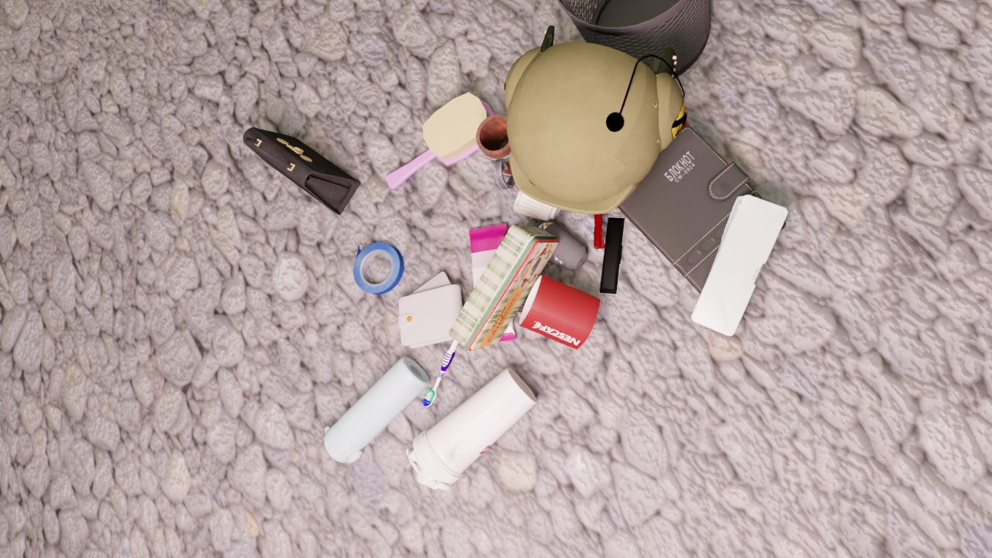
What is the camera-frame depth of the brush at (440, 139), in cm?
124.4
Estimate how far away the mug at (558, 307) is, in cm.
109.7
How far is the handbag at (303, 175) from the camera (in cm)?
125.6
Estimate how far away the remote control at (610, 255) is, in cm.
112.2
